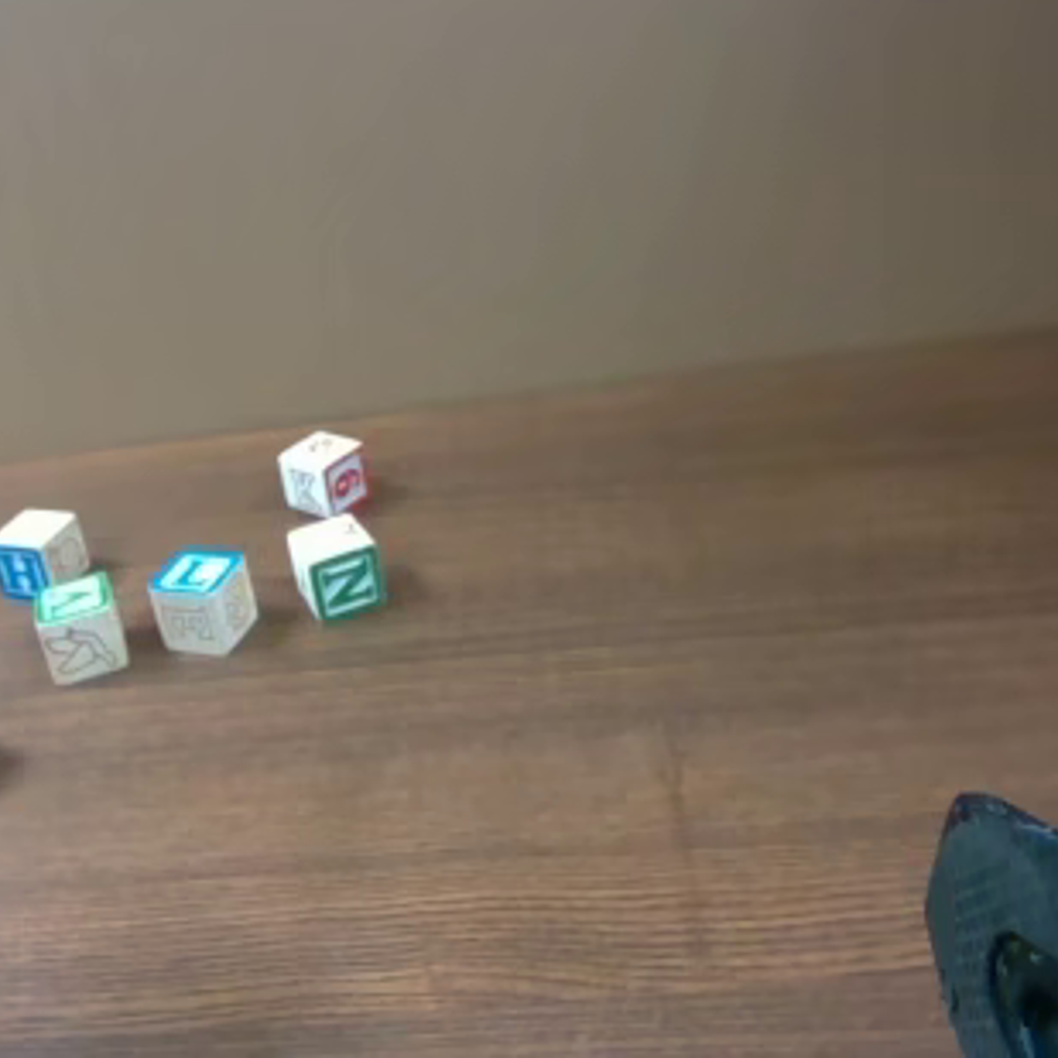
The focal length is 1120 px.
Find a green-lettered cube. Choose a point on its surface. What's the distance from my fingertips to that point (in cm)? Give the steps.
Where the fingertips would meet: at (394, 845), depth ≈ 9.5 cm
Green-lettered cube: at (77, 611), depth ≈ 43.9 cm
Ahead = object depth − fingertip depth = 43.9 − 9.5 = 34.4 cm
Right of the fingertips ≈ -12.6 cm
Down from the fingertips ≈ 3.4 cm
Total distance = √(ahead² + right² + down²) = √(34.4² + (-12.6)² + 3.4²) = 36.8 cm
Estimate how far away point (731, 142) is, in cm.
57.5
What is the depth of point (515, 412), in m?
0.612
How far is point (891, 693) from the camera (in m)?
0.368
